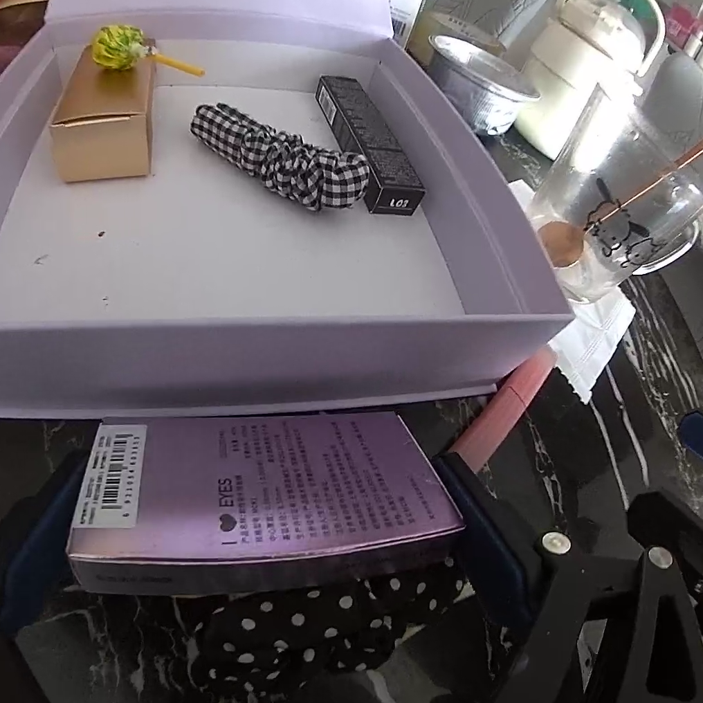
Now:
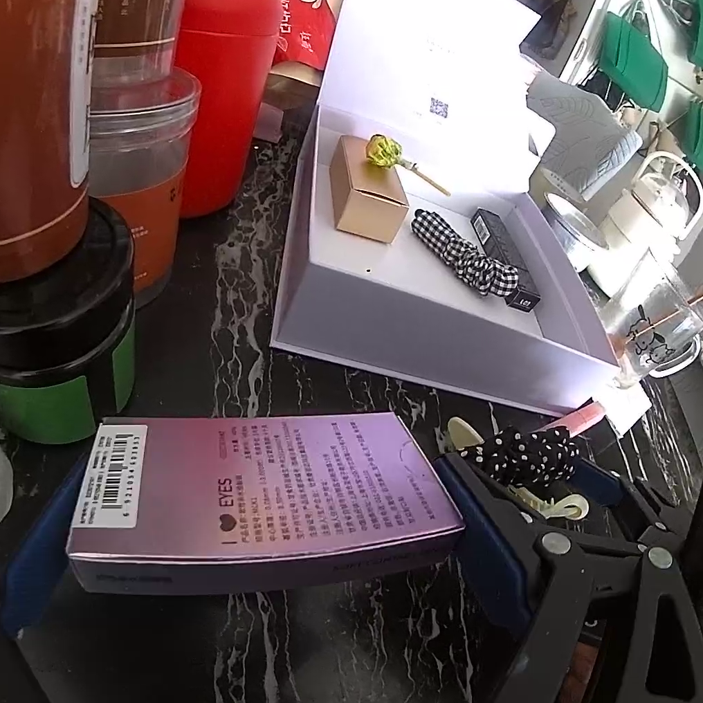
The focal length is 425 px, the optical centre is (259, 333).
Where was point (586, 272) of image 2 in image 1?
[513, 129]
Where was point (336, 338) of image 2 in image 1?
out of view
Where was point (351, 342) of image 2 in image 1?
[20, 395]
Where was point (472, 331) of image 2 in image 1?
[184, 347]
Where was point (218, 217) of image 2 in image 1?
out of view
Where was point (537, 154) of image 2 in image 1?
out of view
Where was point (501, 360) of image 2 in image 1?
[294, 366]
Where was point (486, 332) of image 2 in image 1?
[214, 342]
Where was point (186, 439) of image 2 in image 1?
moved
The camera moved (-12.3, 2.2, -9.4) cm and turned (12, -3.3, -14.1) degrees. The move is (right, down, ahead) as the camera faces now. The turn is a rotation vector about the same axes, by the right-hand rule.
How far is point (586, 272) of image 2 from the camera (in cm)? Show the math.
Same point in image 1: (513, 129)
Lens distortion: too large to triangulate
Depth by eye ≈ 40.6 cm
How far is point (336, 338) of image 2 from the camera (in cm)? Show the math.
Same point in image 1: out of view, so can't triangulate
Depth by eye ≈ 21.2 cm
